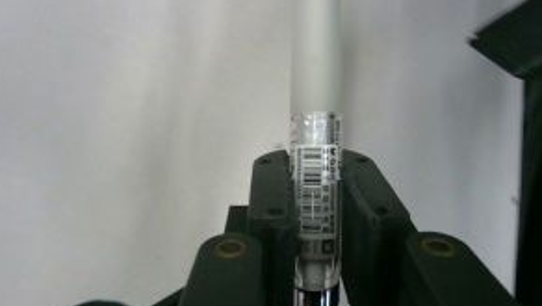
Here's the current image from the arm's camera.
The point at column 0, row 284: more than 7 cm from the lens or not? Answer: yep
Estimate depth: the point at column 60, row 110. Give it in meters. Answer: about 0.163 m
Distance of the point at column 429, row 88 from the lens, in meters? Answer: about 0.180 m
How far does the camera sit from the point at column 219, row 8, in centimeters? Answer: about 18.0 cm
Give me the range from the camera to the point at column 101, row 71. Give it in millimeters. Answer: about 168 mm
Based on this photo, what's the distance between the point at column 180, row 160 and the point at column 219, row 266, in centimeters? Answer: about 10.2 cm
